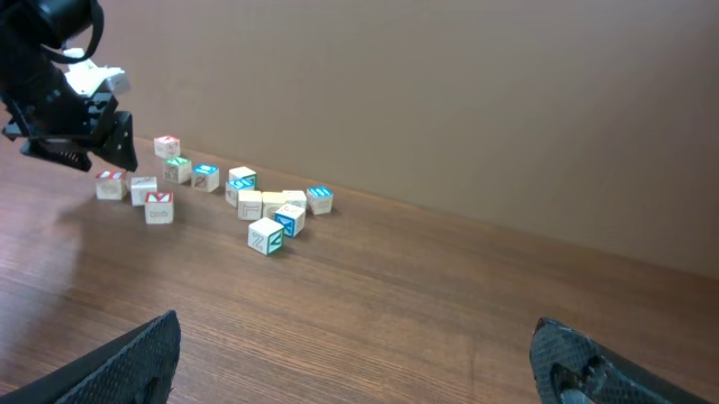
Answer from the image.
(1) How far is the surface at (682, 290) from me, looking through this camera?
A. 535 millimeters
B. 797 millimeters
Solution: A
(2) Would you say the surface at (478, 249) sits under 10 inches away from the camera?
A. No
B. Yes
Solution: A
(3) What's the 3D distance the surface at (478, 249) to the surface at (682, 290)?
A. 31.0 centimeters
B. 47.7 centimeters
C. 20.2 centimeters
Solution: A
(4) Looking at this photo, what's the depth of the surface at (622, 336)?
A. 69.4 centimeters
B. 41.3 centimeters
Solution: B
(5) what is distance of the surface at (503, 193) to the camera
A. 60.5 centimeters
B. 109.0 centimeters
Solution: A
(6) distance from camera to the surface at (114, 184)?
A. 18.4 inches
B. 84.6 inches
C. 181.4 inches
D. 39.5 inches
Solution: A
